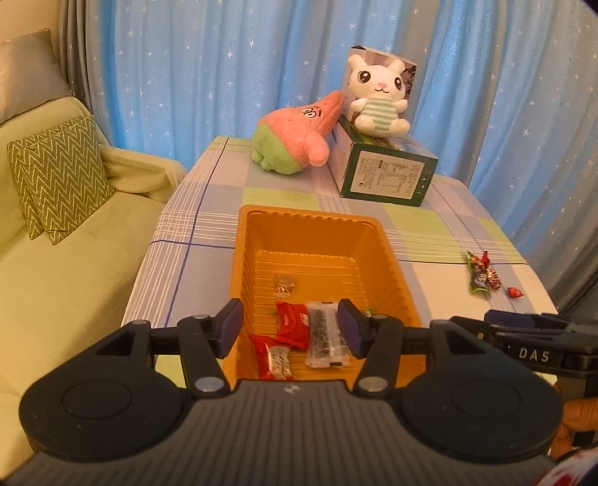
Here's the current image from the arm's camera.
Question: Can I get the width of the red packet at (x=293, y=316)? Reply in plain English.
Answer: Edge to edge, the red packet at (x=293, y=316) spans 3.4 centimetres.

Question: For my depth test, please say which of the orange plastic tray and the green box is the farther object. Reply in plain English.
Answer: Comparing the orange plastic tray with the green box, the object at greater depth is the green box.

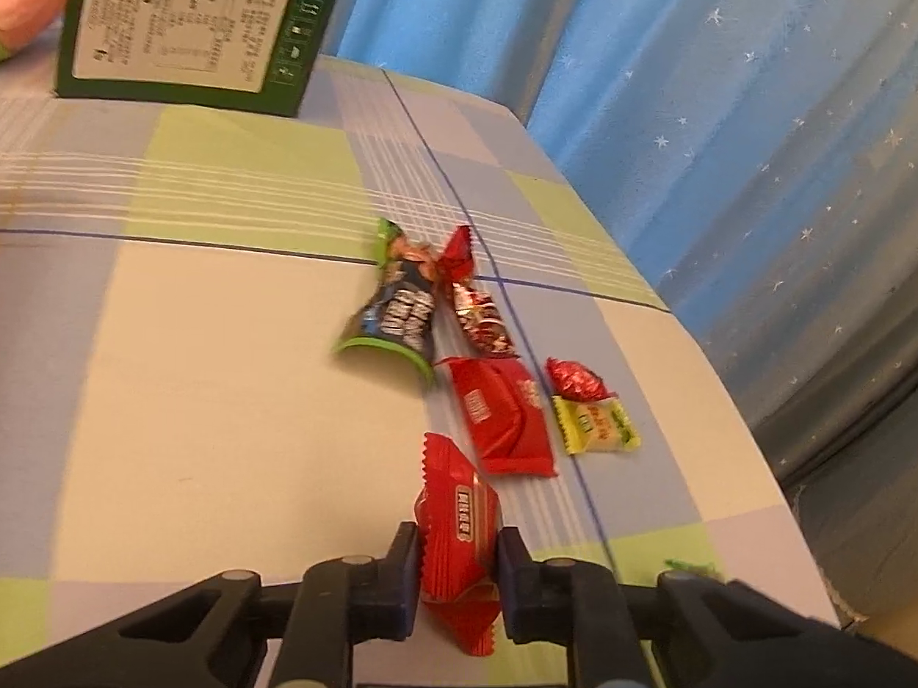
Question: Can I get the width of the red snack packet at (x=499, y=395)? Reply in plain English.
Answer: Edge to edge, the red snack packet at (x=499, y=395) spans 3.5 centimetres.

